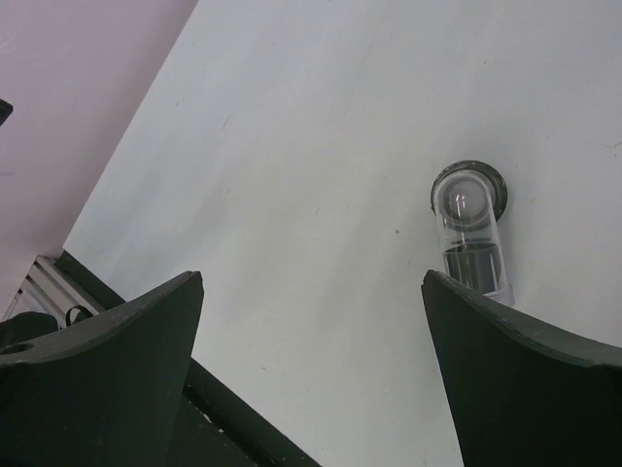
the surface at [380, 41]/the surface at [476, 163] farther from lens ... the surface at [380, 41]
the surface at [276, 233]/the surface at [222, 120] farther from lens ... the surface at [222, 120]
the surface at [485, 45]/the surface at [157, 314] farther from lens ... the surface at [485, 45]
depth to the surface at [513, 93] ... 39.9 centimetres
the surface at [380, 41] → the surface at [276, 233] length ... 29.0 centimetres
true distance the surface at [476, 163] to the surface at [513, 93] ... 11.4 centimetres
